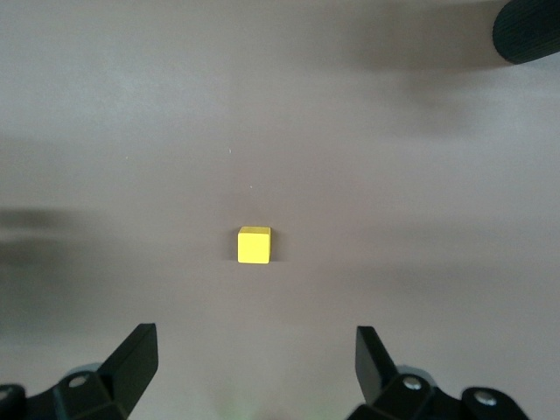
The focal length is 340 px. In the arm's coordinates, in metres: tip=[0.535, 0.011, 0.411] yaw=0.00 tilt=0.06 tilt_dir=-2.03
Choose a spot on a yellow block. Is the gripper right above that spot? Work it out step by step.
Yellow block: at (254, 238)
Spot straight below the gripper: (279, 204)
Gap right in the picture ≈ -0.040 m
Gap up in the picture ≈ -0.046 m
Picture right, in the arm's axes = (cos(yaw), sin(yaw)) = (cos(0.00), sin(0.00)) = (1.000, 0.000)
Picture up, in the arm's axes = (-sin(yaw), cos(yaw)) = (0.000, 1.000)
Move = gap right · picture right + gap up · picture up = -0.040 · (1.000, 0.000) + (-0.046) · (0.000, 1.000) = (-0.040, -0.046) m
Goal = tip + move = (0.535, 0.011) + (-0.040, -0.046) = (0.495, -0.035) m
Distance to move = √((-0.040)² + (-0.046)²) = 0.061 m
Lined up (within 0.02 m)? 0.061 ≥ 0.02, so no
